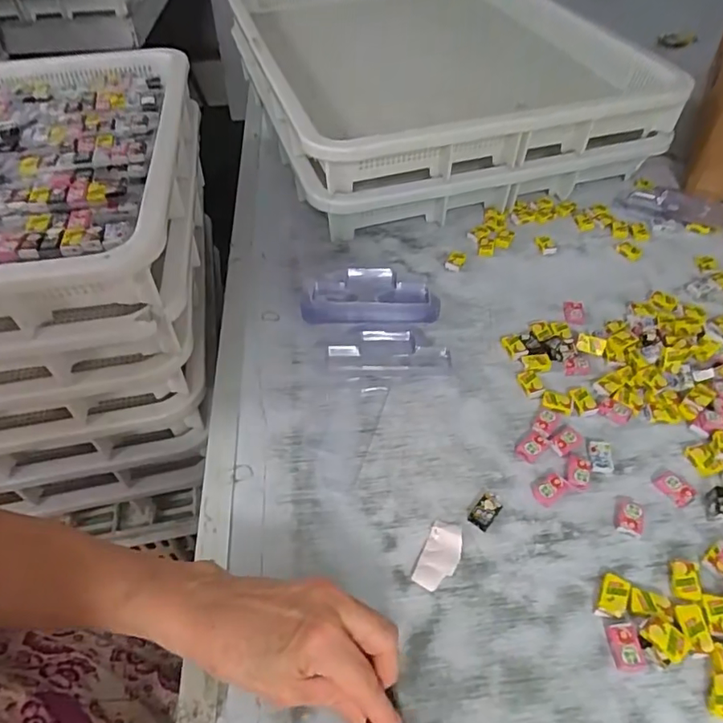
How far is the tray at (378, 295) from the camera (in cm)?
56.2
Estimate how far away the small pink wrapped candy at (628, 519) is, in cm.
40.6
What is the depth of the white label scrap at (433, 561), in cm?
39.2
